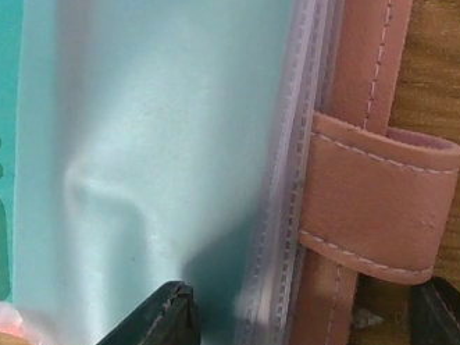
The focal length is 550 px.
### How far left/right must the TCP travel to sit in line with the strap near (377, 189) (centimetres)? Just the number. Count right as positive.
1.0

